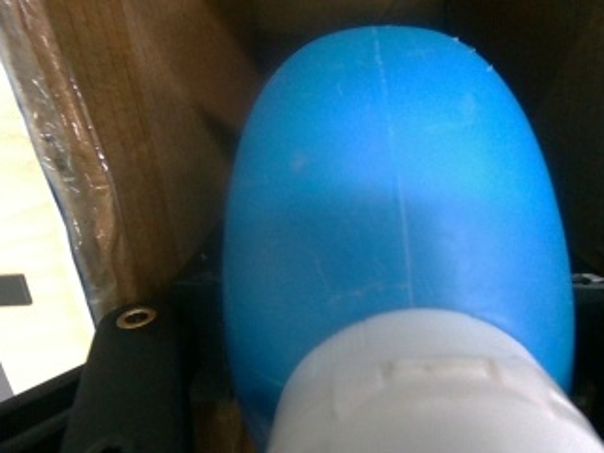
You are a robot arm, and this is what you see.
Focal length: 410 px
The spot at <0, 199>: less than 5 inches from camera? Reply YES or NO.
NO
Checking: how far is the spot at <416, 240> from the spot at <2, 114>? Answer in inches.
11 inches
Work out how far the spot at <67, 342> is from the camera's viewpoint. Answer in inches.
11 inches
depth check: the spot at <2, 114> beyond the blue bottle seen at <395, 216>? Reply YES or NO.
YES
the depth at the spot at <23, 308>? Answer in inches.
11 inches
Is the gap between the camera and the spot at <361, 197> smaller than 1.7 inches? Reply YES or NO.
NO
